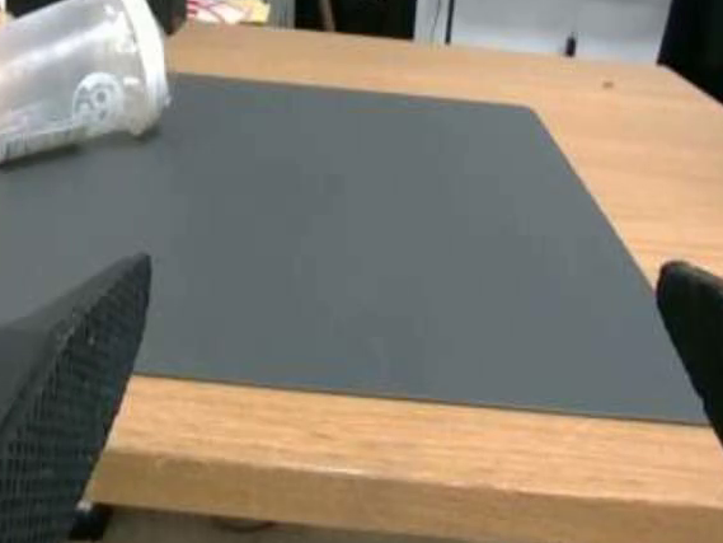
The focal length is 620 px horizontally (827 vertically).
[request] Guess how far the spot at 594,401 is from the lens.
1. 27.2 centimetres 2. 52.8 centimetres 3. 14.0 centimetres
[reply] 1
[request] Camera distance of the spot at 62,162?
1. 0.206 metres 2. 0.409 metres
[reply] 2
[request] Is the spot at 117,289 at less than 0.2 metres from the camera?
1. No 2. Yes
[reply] 2
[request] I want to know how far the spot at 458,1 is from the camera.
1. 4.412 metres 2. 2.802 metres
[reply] 2
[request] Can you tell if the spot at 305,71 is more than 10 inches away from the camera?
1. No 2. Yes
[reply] 2
